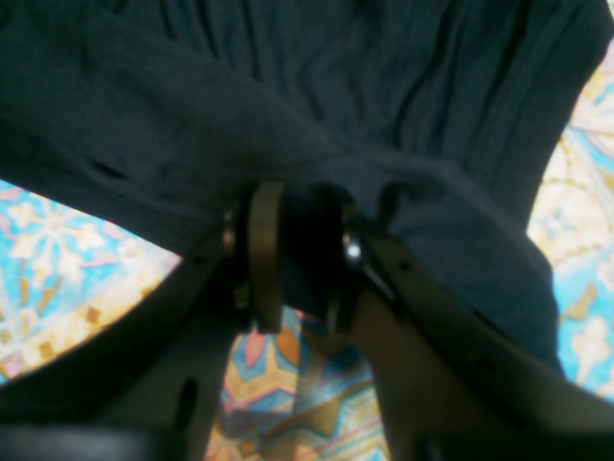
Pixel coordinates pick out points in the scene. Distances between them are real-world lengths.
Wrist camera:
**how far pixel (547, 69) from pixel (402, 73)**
5.2 centimeters

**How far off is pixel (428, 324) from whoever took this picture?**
6.5 centimeters

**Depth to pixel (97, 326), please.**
17.2 centimeters

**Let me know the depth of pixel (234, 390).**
15.7 centimeters

